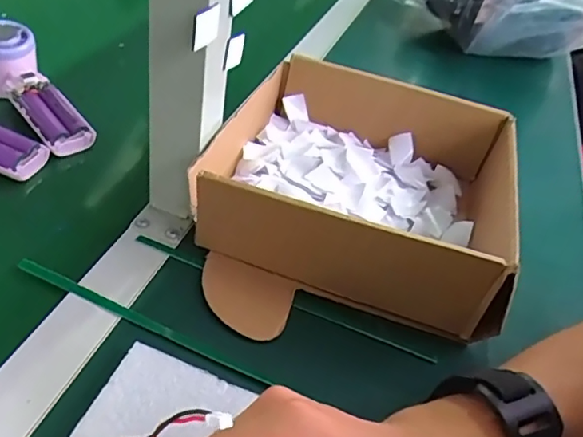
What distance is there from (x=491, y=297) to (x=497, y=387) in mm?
82

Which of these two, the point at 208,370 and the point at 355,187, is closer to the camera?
the point at 208,370

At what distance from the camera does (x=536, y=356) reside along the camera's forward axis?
1.071 ft

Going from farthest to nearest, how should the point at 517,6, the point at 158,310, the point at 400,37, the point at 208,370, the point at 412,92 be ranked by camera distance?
1. the point at 400,37
2. the point at 517,6
3. the point at 412,92
4. the point at 158,310
5. the point at 208,370

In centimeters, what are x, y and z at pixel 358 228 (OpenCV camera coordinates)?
(4.0, 0.6, 33.8)

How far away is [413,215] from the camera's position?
0.440 metres

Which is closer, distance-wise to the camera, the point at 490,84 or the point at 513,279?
the point at 513,279

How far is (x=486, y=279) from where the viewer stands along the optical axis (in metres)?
0.337

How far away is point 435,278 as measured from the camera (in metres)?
0.348

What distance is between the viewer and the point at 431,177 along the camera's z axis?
491 millimetres

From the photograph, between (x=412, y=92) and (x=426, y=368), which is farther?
(x=412, y=92)

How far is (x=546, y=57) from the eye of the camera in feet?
2.539

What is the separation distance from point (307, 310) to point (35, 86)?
32.7 centimetres

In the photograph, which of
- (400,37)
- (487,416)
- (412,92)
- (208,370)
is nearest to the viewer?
(487,416)

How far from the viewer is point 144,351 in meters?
0.311

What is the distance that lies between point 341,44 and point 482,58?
233mm

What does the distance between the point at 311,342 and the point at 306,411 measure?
140 mm

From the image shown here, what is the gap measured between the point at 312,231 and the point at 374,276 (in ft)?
0.167

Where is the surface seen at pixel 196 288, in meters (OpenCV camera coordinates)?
(-0.066, 0.048, 0.372)

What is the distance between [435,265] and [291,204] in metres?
0.095

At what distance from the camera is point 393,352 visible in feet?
1.187

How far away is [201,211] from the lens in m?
0.370

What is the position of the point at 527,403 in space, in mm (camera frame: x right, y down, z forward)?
(112, 88, 272)
